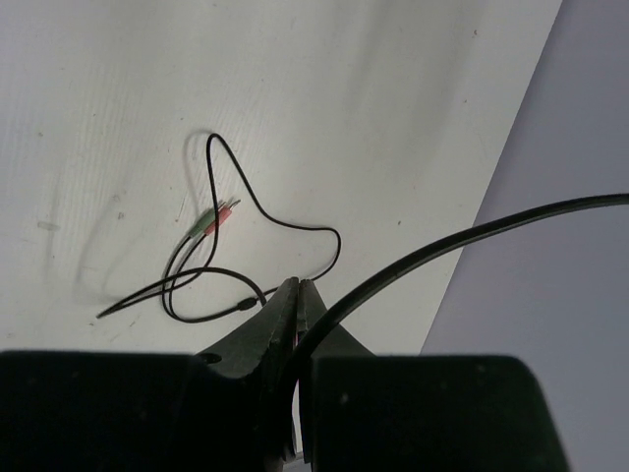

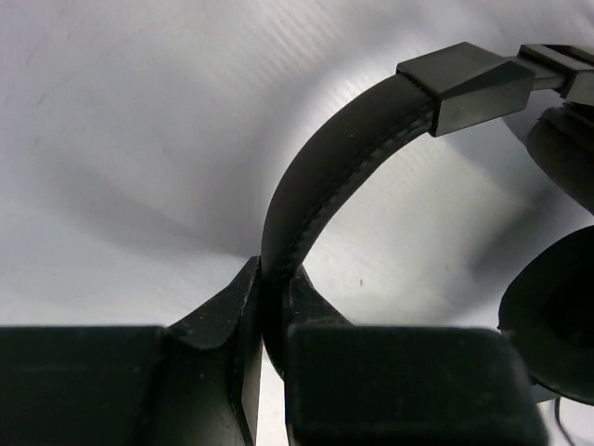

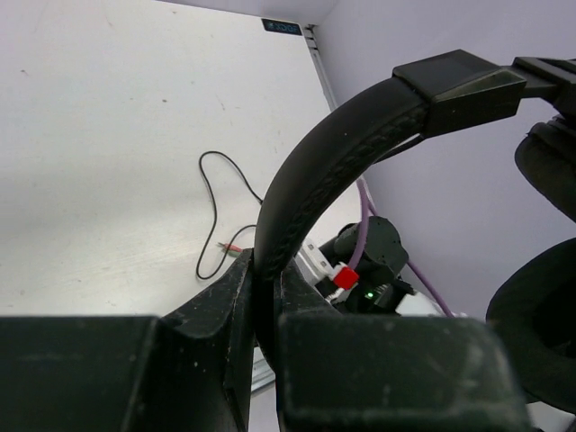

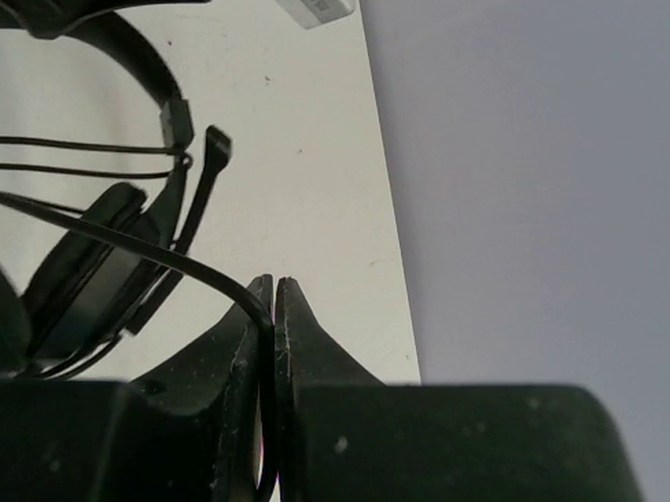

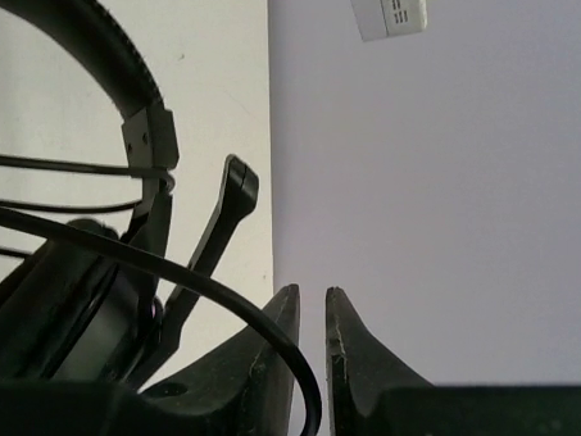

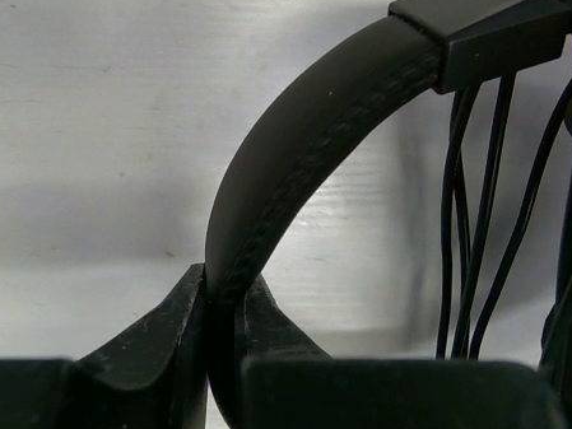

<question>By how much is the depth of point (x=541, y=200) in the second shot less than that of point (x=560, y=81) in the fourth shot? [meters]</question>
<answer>0.430 metres</answer>
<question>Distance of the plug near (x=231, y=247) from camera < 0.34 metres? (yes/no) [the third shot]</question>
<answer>No</answer>
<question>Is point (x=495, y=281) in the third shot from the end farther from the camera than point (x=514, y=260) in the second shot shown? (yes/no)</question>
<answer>Yes</answer>
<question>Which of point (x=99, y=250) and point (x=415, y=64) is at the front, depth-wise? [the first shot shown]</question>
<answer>Point (x=99, y=250)</answer>
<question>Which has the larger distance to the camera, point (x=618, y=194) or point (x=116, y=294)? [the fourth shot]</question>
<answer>Point (x=618, y=194)</answer>
